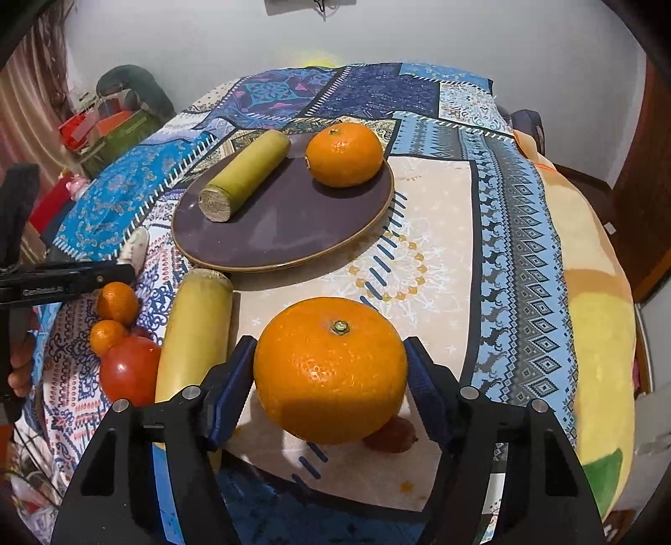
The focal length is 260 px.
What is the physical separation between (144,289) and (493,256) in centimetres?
27.7

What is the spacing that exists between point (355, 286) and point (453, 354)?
73mm

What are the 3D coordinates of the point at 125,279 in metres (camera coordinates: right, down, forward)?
(-0.172, 0.002, 0.171)

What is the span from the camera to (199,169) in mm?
285

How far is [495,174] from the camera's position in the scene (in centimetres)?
20.3

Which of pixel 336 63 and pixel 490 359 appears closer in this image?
pixel 490 359

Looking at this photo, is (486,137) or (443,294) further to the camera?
(486,137)

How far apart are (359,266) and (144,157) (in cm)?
38.2

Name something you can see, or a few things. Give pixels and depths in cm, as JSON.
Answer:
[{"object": "red tomato", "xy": [130, 369], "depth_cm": 10.3}, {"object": "dark purple plate", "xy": [289, 234], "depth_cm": 18.6}, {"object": "small brown fruit", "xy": [392, 434], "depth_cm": 10.3}, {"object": "large orange", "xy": [330, 371], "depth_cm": 8.2}]

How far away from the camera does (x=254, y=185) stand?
207 mm

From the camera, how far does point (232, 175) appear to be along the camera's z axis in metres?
0.20

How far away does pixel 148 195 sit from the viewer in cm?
25.8

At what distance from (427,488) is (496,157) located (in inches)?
12.20

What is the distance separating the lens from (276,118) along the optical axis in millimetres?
358

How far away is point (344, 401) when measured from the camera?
0.08 meters

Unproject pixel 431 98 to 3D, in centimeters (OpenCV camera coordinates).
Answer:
(17.5, -30.0, 33.3)

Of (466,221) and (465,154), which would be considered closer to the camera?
(466,221)

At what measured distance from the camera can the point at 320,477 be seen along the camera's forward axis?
0.10 m
